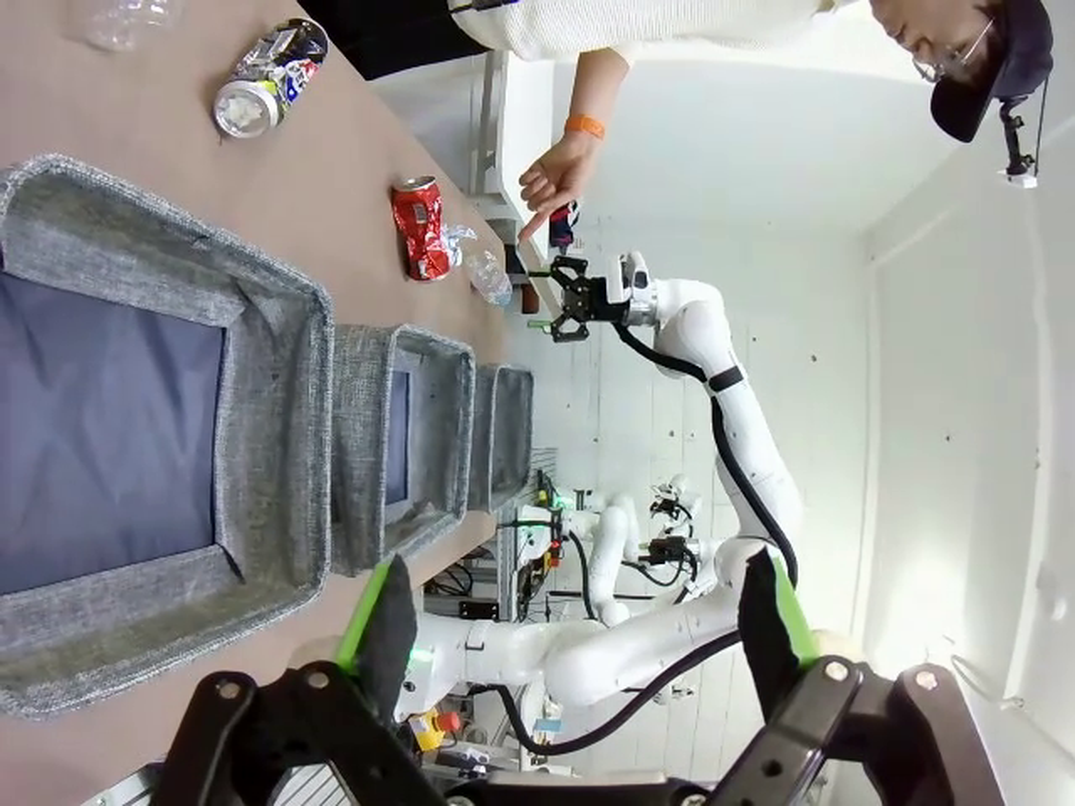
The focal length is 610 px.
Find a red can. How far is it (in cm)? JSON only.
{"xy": [415, 197], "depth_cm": 67.1}
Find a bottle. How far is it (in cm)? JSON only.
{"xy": [118, 26], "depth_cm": 24.5}
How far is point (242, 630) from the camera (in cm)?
30.7
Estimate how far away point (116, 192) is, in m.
0.207
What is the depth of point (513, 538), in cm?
197.0
